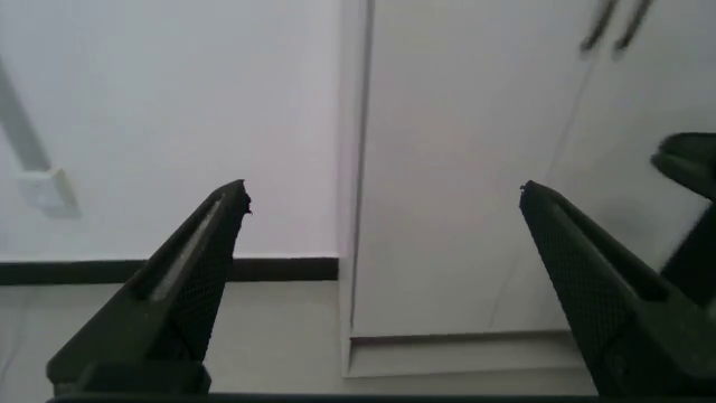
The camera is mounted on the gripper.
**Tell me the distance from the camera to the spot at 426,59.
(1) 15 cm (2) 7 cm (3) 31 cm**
3

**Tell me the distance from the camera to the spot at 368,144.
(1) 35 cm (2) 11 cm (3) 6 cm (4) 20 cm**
1

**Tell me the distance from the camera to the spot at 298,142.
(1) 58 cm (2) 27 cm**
1

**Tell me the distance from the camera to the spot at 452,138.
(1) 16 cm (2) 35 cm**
2

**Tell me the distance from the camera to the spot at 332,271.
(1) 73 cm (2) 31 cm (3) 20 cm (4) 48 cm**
1

